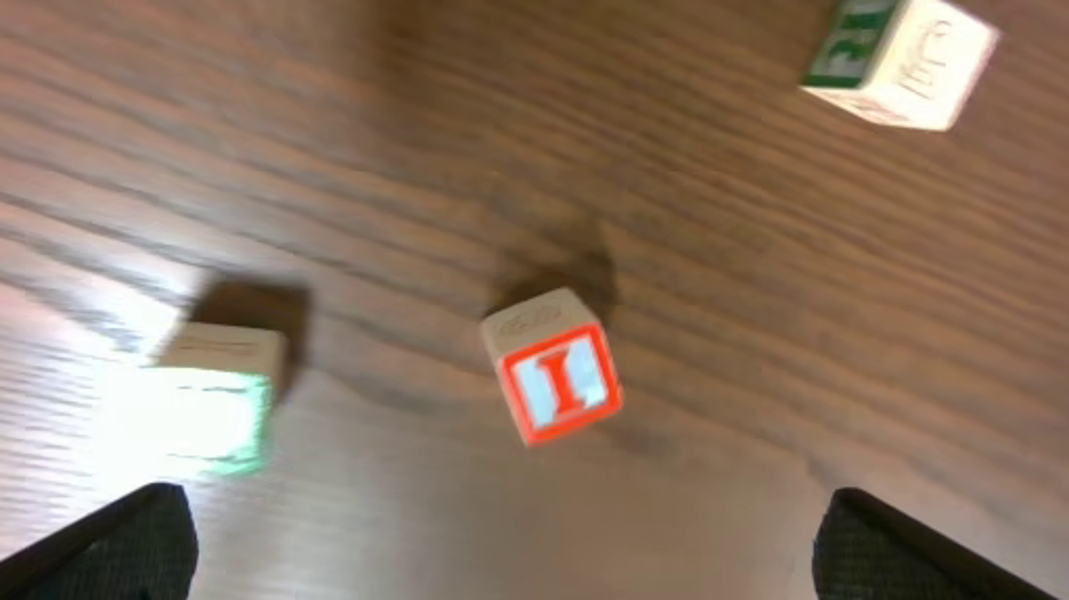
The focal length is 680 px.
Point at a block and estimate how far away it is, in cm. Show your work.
Location: (900, 61)
Edges: (832, 22), (971, 91)
Span in pixels = √((971 - 832)² + (91 - 22)²) = 155 px
Actual span ≈ 4.2 cm
Depth = focal length × actual span / span in pixels = 680 × 4.2 / 155 = 18.4 cm
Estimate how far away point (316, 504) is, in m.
0.222
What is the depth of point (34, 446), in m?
0.198
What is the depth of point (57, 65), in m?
0.171
